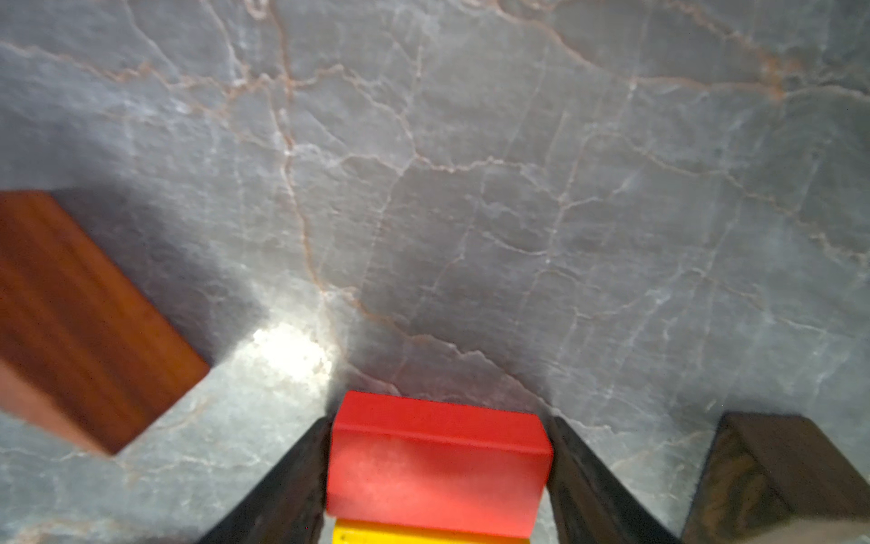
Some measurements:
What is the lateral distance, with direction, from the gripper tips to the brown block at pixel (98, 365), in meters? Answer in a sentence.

Seen from the wrist camera, the brown block at pixel (98, 365) is offset from the fingertips by 0.075 meters to the left.

